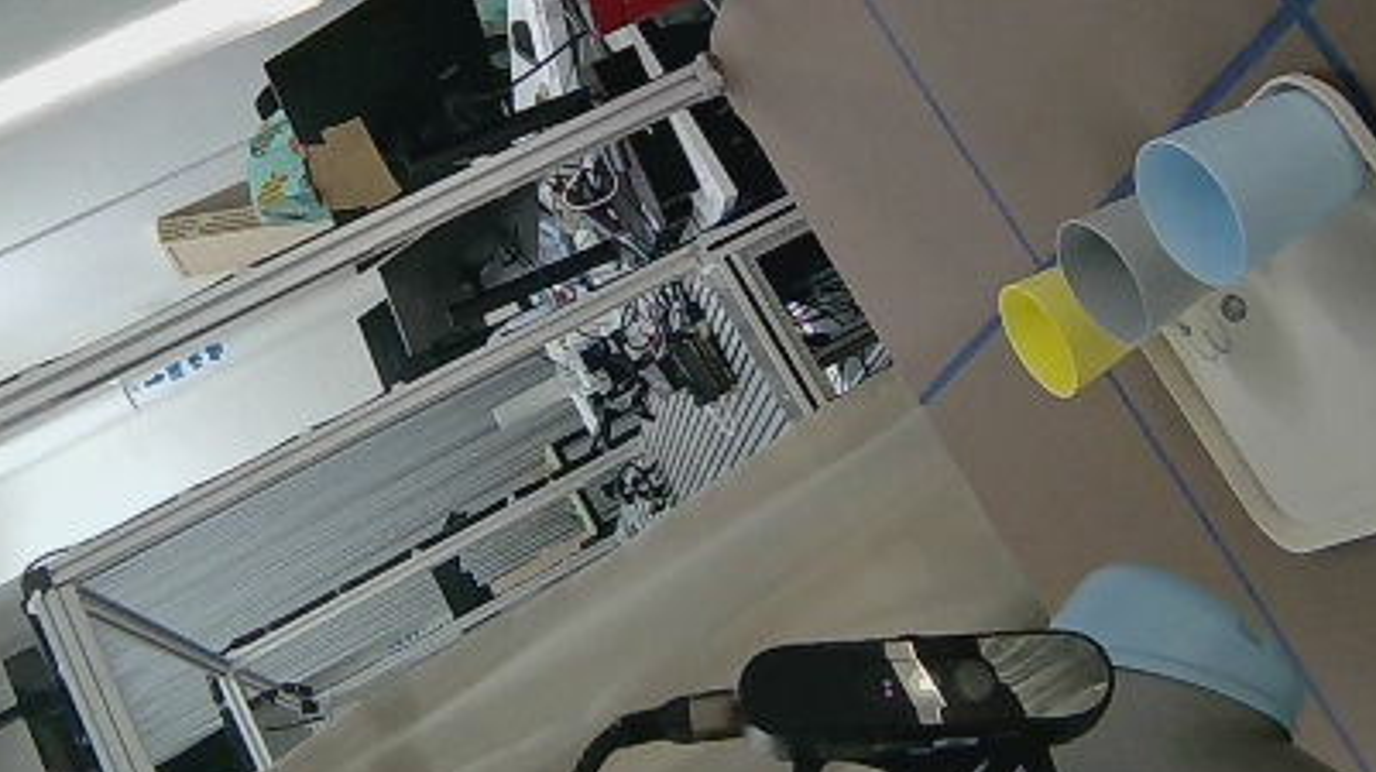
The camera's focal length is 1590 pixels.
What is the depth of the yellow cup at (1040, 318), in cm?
100.8
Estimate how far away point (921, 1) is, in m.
1.099
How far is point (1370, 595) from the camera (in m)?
0.919
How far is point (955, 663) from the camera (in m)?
0.432
